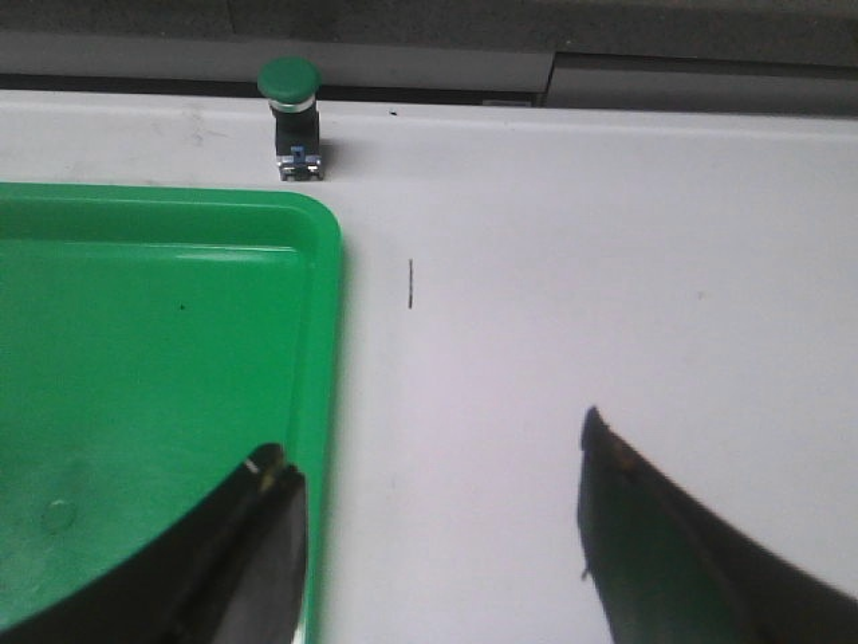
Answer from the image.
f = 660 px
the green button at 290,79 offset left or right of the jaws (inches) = left: 3.5
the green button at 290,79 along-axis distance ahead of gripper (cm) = 33.0
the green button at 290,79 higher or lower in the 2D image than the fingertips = higher
